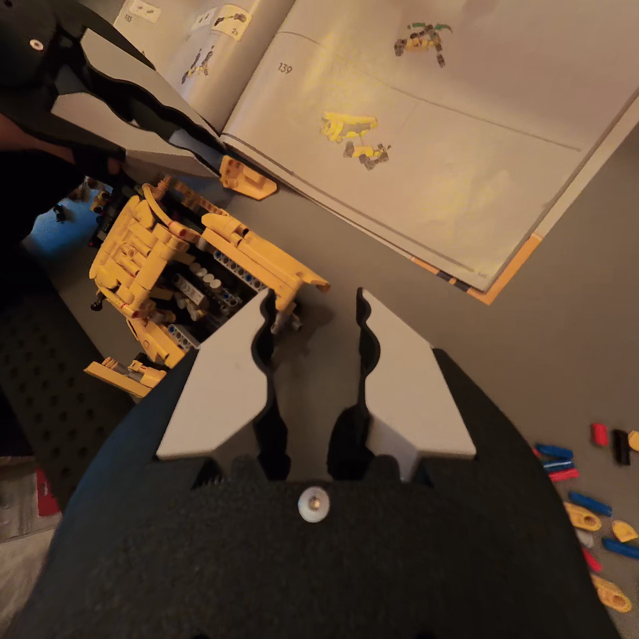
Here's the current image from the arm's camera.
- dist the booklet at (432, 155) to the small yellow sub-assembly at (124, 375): 29.0 centimeters.
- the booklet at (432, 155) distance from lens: 18.7 centimeters.
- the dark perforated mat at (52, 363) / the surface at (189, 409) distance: 30.7 centimeters.
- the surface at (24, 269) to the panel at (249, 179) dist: 30.7 centimeters.
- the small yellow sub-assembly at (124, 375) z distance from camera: 22.1 centimeters.
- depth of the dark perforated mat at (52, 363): 26.9 centimeters.
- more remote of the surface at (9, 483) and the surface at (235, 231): The surface at (9, 483).
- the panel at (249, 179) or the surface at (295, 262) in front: The surface at (295, 262).
